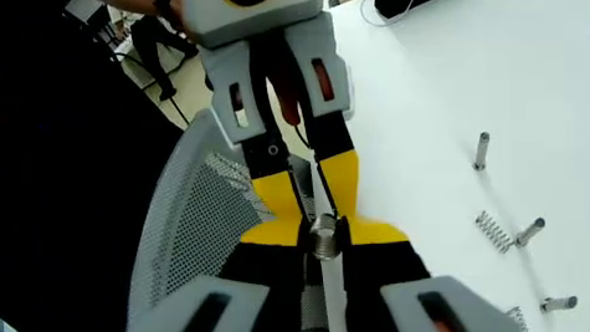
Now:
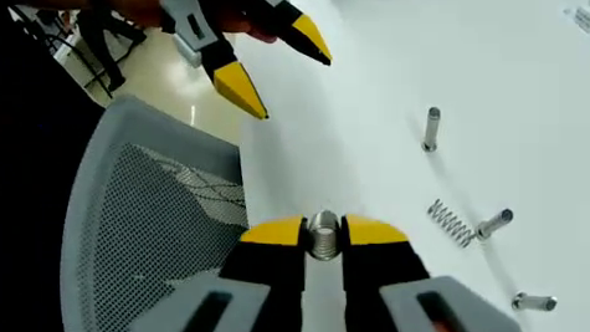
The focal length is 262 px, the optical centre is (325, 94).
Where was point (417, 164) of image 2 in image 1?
[467, 181]
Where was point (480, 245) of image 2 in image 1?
[517, 252]
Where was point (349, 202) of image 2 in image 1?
[409, 211]
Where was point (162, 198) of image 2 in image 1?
[238, 203]
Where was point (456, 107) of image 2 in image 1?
[502, 131]
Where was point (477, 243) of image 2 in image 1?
[515, 249]
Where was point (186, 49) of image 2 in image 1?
moved
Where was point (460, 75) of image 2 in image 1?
[507, 102]
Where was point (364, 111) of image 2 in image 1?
[424, 134]
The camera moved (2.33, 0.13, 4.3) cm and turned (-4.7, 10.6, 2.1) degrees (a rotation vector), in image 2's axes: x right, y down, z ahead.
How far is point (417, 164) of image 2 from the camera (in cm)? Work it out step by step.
In image 1: (467, 181)
Lens distortion: too large to triangulate
Depth ≈ 23.9 cm
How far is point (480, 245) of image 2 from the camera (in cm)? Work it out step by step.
In image 1: (517, 252)
Lens distortion: too large to triangulate
Depth ≈ 17.0 cm
